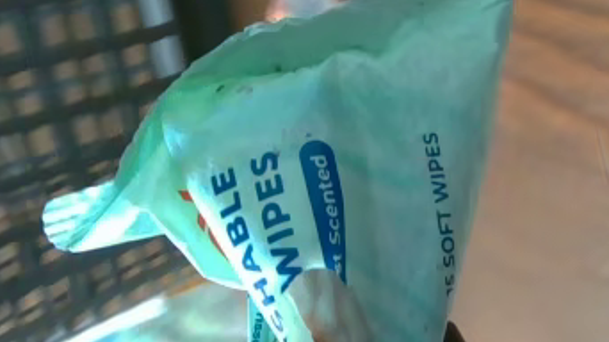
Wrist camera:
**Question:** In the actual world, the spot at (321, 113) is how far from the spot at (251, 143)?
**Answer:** 0.010 m

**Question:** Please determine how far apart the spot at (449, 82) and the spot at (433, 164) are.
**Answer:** 0.012 m

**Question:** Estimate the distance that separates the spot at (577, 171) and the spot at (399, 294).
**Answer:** 0.096 m

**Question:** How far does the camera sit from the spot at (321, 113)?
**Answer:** 0.079 m

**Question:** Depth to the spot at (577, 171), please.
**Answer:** 0.151 m

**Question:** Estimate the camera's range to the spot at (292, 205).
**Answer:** 0.079 m

